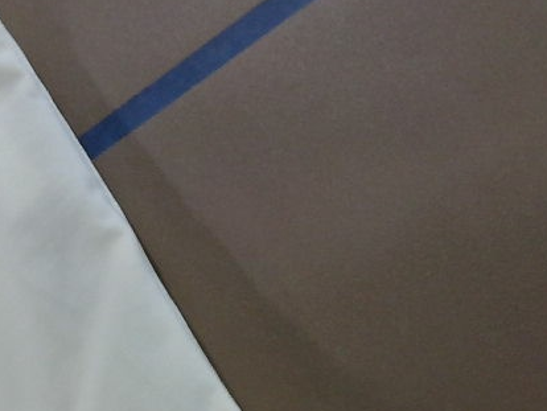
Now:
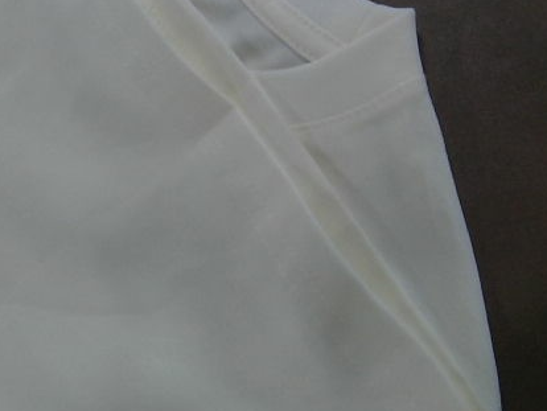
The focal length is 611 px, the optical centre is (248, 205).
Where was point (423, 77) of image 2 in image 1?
out of view
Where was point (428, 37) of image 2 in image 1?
out of view
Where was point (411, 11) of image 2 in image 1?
out of view
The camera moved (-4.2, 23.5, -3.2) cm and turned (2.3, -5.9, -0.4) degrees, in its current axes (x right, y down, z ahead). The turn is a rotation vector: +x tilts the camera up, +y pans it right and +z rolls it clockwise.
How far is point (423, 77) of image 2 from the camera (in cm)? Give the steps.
In image 1: out of view, so can't triangulate
Estimated depth: about 18.8 cm
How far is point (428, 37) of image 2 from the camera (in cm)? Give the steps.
In image 1: out of view, so can't triangulate
Estimated depth: about 19.4 cm
